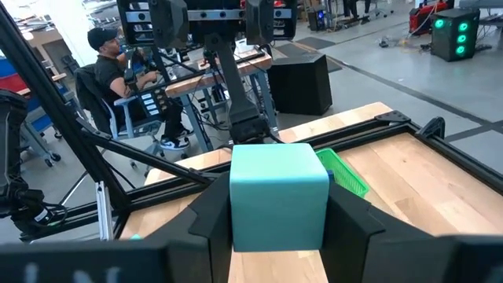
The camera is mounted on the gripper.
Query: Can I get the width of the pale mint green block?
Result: 31 millimetres
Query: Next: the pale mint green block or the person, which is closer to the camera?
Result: the pale mint green block
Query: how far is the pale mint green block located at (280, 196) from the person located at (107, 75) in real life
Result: 2163 millimetres
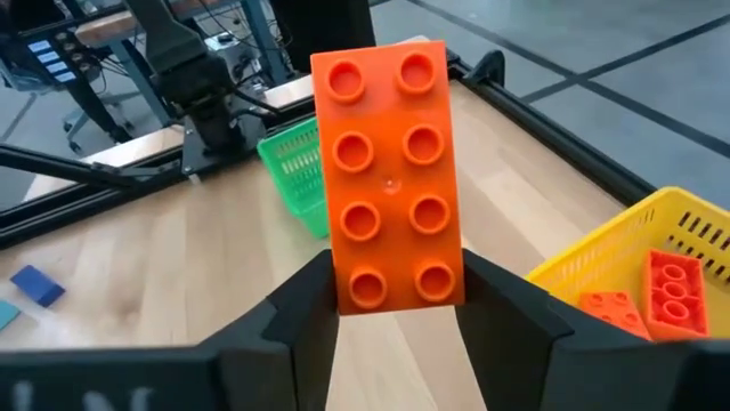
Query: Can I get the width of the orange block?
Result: 32 millimetres
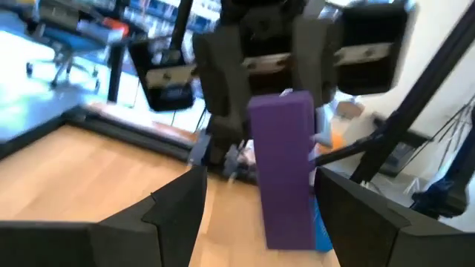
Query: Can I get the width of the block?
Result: 24 millimetres
